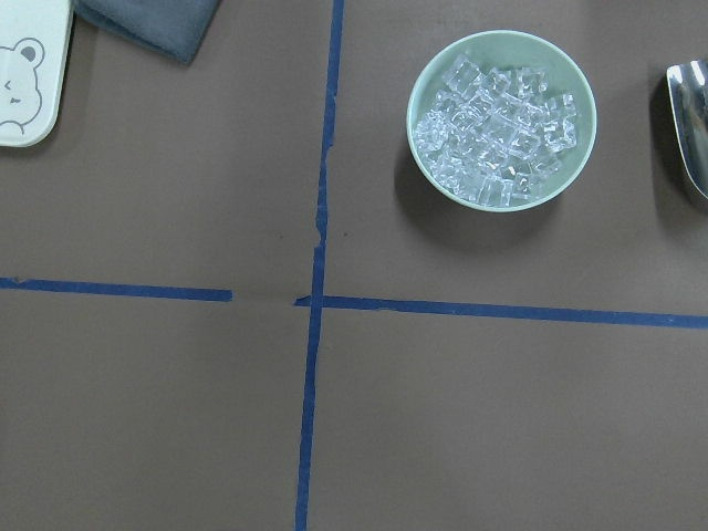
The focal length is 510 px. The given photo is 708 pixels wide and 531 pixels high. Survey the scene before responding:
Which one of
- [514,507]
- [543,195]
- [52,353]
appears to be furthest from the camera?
[52,353]

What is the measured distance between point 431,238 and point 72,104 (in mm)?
343

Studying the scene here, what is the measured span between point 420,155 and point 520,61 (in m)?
0.105

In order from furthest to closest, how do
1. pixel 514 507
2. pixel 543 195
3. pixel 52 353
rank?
pixel 52 353, pixel 514 507, pixel 543 195

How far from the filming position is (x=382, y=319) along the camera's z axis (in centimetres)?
42.3

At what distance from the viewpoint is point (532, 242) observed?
0.419m

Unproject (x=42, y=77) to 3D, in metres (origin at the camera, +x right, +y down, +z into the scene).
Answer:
(-0.282, -0.168, 0.460)

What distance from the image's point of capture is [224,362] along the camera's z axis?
0.430 metres

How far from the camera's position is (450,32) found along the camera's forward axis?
0.439 meters

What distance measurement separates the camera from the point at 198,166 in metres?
0.446

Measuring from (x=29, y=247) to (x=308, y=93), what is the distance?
28.1 centimetres

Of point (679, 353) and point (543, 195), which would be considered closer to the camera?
point (543, 195)

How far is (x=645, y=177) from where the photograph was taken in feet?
1.366

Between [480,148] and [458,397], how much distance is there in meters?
0.198

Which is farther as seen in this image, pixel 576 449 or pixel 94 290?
pixel 94 290

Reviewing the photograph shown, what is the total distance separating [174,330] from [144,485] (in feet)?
0.428

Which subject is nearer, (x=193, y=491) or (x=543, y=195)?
(x=543, y=195)

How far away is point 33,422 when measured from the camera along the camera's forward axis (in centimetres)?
43.8

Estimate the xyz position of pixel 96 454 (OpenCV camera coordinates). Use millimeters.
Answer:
(-219, 161, 432)

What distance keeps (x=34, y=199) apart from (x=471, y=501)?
0.453m

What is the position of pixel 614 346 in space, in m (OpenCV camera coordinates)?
(0.207, 0.066, 0.407)

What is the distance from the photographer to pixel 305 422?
1.380 ft

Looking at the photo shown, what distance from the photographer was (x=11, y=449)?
0.438 meters
